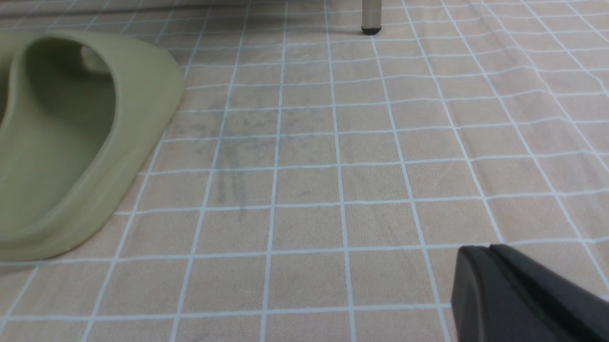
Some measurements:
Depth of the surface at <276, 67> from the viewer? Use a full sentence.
In this image, the depth of the surface at <276, 67> is roughly 17.1 inches.
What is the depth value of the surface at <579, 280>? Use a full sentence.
Measured from the camera, the surface at <579, 280> is 9.7 inches away.
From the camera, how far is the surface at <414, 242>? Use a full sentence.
The surface at <414, 242> lies at roughly 10.7 inches from the camera.
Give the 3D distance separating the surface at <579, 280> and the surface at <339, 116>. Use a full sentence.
From the surface at <579, 280> to the surface at <339, 116> it is 8.3 inches.
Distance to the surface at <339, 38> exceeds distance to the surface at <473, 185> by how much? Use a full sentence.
Seen from the camera, the surface at <339, 38> lies further off than the surface at <473, 185> by about 6.5 inches.
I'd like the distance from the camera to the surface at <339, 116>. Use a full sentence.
The estimated depth of the surface at <339, 116> from the camera is 14.6 inches.
